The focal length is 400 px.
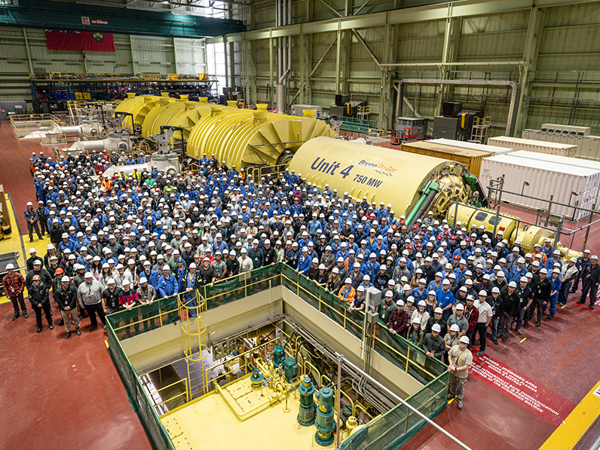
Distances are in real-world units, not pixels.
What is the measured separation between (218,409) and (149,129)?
25.6m

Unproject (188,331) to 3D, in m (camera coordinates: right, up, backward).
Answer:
(-2.70, -2.56, -9.71)

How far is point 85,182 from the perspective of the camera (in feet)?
54.4

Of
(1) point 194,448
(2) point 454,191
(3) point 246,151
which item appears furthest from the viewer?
(3) point 246,151

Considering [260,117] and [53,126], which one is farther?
[53,126]

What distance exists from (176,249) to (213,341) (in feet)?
8.75

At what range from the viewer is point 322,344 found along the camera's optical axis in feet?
35.2

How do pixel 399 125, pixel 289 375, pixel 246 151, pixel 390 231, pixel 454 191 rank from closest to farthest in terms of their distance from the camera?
1. pixel 289 375
2. pixel 390 231
3. pixel 454 191
4. pixel 246 151
5. pixel 399 125

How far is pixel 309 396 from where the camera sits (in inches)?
327

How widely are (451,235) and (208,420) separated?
8795 mm

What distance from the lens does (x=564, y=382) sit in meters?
8.30

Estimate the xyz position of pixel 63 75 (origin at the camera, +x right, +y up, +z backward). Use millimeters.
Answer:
(-26790, 16923, -45693)

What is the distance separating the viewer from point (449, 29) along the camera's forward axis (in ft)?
96.0

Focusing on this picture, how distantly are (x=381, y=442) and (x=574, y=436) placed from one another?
11.7ft

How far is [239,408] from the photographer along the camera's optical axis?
29.4 ft

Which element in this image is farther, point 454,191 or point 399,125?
point 399,125

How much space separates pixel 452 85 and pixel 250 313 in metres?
27.6

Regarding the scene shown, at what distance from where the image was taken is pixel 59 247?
11.8 metres

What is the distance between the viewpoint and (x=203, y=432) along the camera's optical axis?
8.56 metres

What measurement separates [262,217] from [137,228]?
386 cm

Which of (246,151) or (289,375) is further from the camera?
(246,151)

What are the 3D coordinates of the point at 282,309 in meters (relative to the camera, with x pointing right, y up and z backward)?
(-0.52, -2.50, -11.93)

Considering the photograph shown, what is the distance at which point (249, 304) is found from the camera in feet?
36.5
